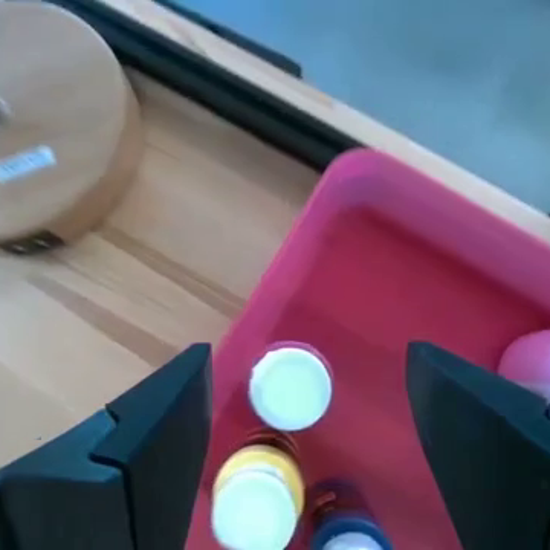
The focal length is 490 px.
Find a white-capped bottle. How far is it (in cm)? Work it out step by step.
Position in the image: (289, 387)
Edge pixels: (291, 346), (291, 431)
Apparent size = 431 − 346 = 85 px
Actual size ≈ 2.8 cm
Distance = focal length × actual size ÷ apparent size = 490 × 2.8 ÷ 85 = 16.1 cm
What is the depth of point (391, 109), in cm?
121.8
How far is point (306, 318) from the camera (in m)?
0.268
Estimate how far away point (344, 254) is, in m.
0.273
